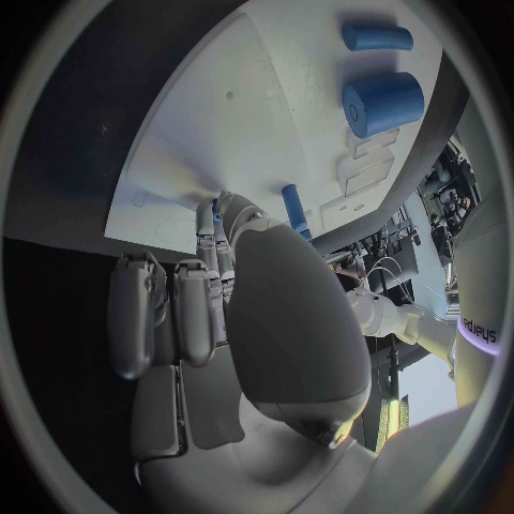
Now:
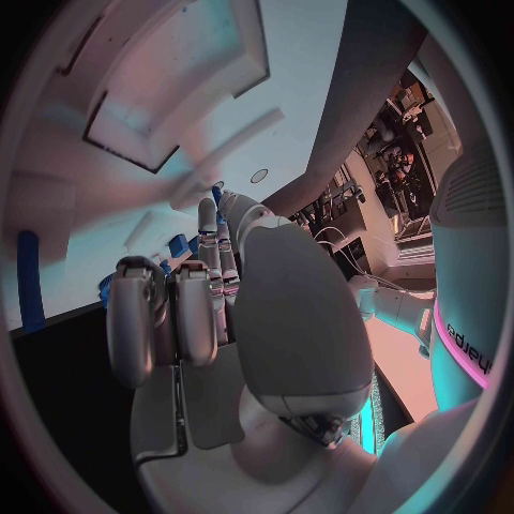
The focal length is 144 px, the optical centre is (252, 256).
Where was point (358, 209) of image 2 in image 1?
[412, 250]
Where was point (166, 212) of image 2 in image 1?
[316, 212]
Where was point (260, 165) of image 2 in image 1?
[362, 202]
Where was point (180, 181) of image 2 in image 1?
[332, 200]
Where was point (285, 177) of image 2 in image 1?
[366, 210]
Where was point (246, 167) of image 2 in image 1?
[357, 202]
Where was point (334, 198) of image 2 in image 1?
[390, 235]
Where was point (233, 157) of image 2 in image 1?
[356, 196]
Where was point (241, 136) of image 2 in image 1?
[362, 188]
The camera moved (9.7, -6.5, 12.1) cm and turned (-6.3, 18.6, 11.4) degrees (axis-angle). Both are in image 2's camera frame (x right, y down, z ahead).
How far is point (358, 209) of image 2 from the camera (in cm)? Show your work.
In image 1: (412, 250)
Lens distortion: too large to triangulate
Estimated depth ≈ 125.1 cm
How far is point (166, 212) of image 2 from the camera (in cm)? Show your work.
In image 1: (316, 212)
Lens distortion: too large to triangulate
Estimated depth ≈ 11.9 cm
